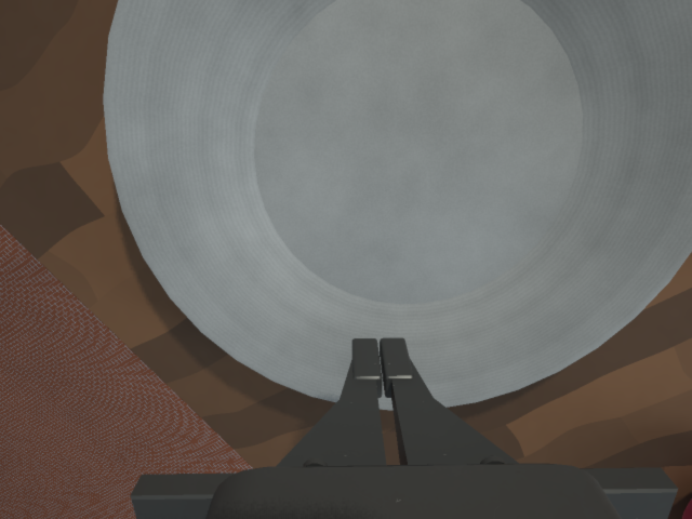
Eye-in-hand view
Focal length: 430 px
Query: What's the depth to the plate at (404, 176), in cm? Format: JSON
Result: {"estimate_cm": 17.9}
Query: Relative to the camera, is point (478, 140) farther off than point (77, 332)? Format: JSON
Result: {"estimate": false}
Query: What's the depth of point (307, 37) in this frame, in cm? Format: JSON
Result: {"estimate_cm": 15.7}
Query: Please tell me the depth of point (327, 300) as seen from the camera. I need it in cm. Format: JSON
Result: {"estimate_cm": 20.1}
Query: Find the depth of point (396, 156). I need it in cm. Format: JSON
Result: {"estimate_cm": 17.6}
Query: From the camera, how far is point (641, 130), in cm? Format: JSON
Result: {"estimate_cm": 16.6}
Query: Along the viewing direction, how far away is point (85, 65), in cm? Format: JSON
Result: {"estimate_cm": 16.4}
